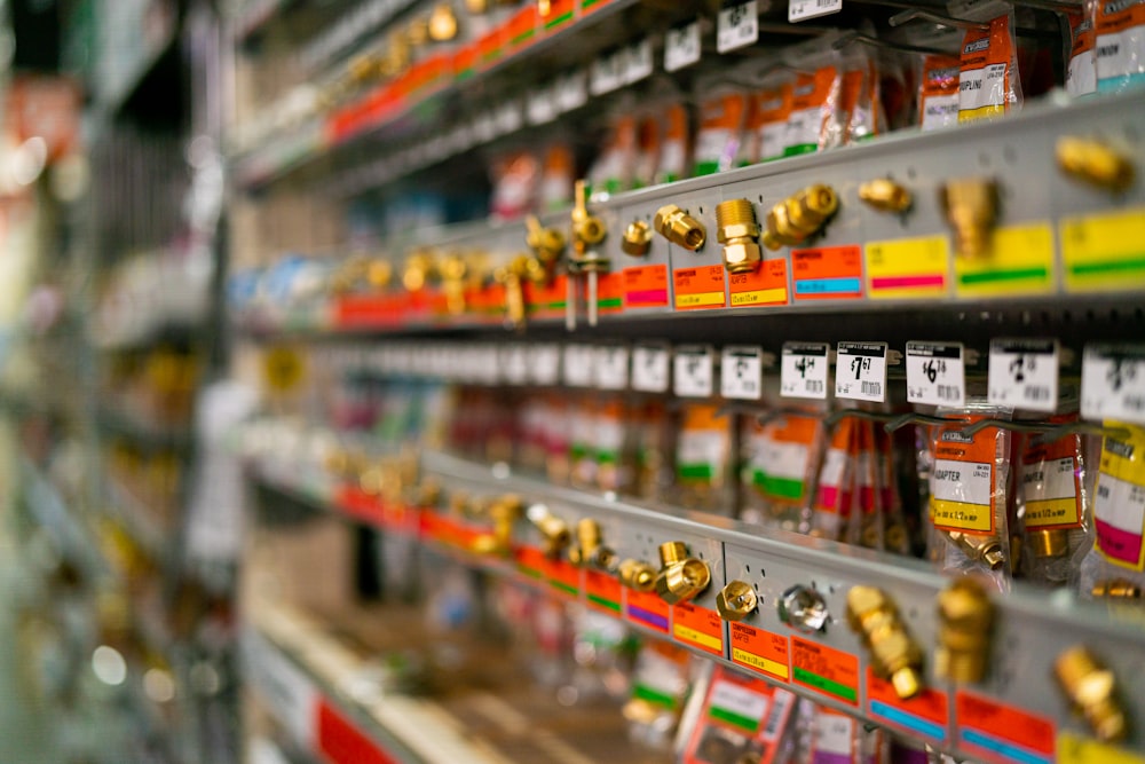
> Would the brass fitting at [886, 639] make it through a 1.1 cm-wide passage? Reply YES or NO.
NO
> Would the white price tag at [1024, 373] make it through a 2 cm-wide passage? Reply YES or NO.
NO
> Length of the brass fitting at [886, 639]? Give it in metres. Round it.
Approximately 0.07 m.
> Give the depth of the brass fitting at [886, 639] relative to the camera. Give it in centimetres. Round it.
Roughly 98 cm.
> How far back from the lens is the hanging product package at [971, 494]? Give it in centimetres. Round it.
The hanging product package at [971, 494] sits about 110 cm away.
